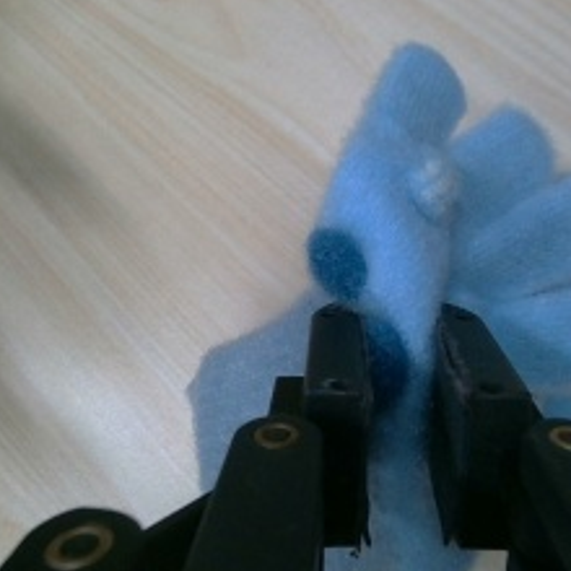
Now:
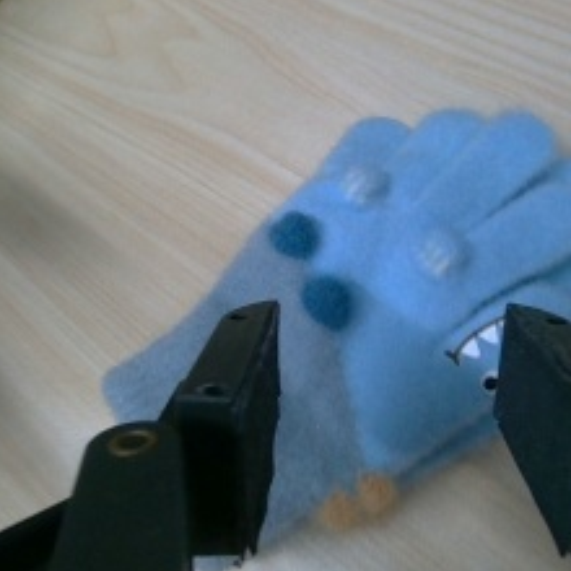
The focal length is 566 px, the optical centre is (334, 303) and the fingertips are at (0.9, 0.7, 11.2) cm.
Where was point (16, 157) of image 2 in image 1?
[52, 96]
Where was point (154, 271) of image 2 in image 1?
[201, 253]
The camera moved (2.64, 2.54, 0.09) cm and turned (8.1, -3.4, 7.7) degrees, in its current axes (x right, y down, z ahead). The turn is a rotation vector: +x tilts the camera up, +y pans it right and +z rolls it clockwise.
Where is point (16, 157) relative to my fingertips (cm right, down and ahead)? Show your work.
In image 1: (52, 96)
Lens distortion: small
With the camera's turn undone = (52, 96) rotated by (-8.1, 3.4, -7.7) degrees = (83, 221)
Parallax in x = 83 - 16 = 67 px
Pixels from centre = 83 - 334 = -251 px
Depth = (focal length * move right - pixels from centre * move ahead) / parallax = (566 * 2.64 - (-251) * 0.09) / 67 = (1494.24 - (-22.59)) / 67 = 1516.83 / 67 = 22.6 cm
Right of the camera = (x - centre x) * depth / focal length = (16 - 334) * 22.6 / 566 = -12.7 cm
Down from the camera = (y - centre y) * depth / focal length = (157 - 303) * 22.6 / 566 = -5.8 cm
From the fingertips = (right, down, depth) - fingertips = (-12.7, -5.8, 22.6) - (0.9, 0.7, 11.2) = (-13.6, -6.5, 11.4) cm
Between the fingers? no
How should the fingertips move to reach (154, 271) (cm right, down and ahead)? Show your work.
In image 1: (201, 253)
Lens distortion: small
With the camera's turn undone = (201, 253) rotated by (-8.1, 3.4, -7.7) degrees = (236, 349)
Parallax in x = 236 - 154 = 82 px
Pixels from centre = 236 - 334 = -98 px
Depth = (focal length * move right - pixels from centre * move ahead) / parallax = (566 * 2.64 - (-98) * 0.09) / 82 = (1494.24 - (-8.82)) / 82 = 1503.06 / 82 = 18.3 cm
Right of the camera = (x - centre x) * depth / focal length = (154 - 334) * 18.3 / 566 = -5.8 cm
Down from the camera = (y - centre y) * depth / focal length = (271 - 303) * 18.3 / 566 = -1.0 cm
From the fingertips = (right, down, depth) - fingertips = (-5.8, -1.0, 18.3) - (0.9, 0.7, 11.2) = (-6.7, -1.7, 7.1) cm
Between the fingers? no
